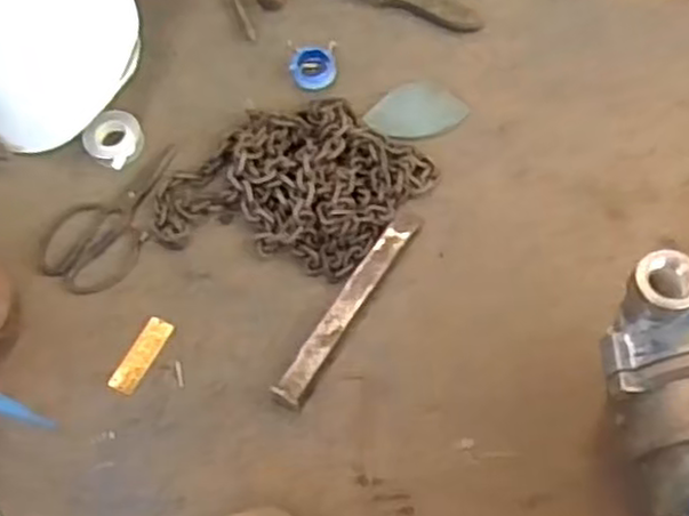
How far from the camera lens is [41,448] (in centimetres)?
75.2

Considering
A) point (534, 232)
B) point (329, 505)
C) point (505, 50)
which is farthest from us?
point (505, 50)

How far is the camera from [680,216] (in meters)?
0.819

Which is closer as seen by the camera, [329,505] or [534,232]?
[329,505]

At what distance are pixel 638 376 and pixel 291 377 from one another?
0.304 m

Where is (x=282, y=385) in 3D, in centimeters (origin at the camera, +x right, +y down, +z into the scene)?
(-5.6, 11.7, 75.7)

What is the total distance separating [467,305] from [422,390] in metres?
0.097

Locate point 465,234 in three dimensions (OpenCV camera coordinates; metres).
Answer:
(0.122, -0.024, 0.829)

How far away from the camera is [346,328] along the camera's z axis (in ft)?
2.568

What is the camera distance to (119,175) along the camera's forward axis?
88.4 cm

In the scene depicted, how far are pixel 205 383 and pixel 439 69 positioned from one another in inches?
17.58

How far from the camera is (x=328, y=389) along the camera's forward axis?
766 millimetres

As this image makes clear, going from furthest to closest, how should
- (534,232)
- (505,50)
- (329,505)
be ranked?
(505,50), (534,232), (329,505)

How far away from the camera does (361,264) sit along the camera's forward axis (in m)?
0.809

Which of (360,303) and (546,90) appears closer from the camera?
(360,303)

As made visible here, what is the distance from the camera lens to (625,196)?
828mm

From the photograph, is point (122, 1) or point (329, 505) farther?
point (122, 1)

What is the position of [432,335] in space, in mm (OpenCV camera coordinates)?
(84, 74, 787)

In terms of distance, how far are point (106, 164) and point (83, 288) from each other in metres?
0.142

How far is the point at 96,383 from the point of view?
789 millimetres

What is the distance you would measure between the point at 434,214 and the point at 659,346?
289 mm

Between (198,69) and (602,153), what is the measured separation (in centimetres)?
45.4

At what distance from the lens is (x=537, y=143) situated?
855 millimetres
